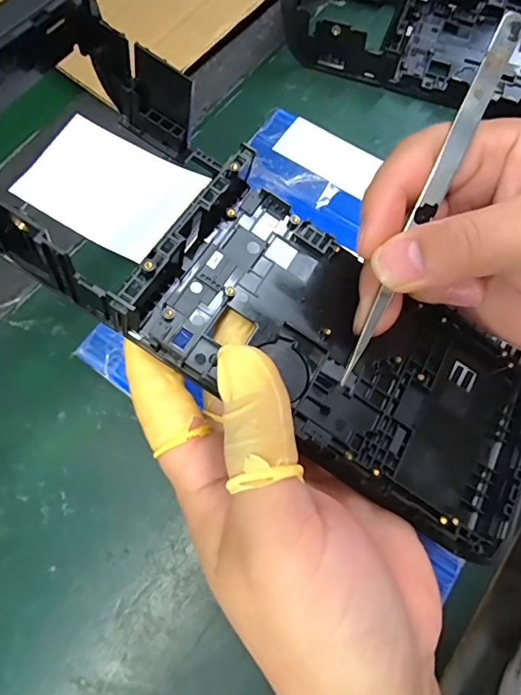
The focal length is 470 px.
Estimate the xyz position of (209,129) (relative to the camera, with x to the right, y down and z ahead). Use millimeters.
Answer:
(-32, -135, 282)

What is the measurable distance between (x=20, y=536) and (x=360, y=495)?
0.162 meters

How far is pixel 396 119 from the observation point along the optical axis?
0.941 ft

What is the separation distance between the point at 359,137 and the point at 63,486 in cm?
25.3

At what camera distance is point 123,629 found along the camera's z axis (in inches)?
8.31

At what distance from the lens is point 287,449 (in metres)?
0.124

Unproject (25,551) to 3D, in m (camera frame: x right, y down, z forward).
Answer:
(-0.108, 0.092, 0.220)

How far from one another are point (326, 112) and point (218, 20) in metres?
0.095

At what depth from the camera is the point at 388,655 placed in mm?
115

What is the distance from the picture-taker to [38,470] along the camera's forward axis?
229 mm

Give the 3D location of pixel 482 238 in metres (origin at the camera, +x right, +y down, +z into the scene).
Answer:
(0.064, -0.032, 0.134)

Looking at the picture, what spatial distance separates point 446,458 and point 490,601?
176mm

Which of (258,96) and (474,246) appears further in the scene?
(258,96)

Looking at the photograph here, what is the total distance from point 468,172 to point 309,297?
0.222 feet

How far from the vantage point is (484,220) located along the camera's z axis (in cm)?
13.5

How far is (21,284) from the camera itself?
255mm

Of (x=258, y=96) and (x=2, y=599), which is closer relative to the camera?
(x=2, y=599)

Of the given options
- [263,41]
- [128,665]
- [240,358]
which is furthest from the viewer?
[263,41]

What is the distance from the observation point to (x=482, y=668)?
0.268m

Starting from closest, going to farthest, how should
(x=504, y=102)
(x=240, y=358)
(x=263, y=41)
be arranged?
(x=240, y=358) < (x=504, y=102) < (x=263, y=41)

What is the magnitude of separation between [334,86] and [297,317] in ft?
0.680

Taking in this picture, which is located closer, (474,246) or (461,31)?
(474,246)

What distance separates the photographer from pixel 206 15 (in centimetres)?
29.6
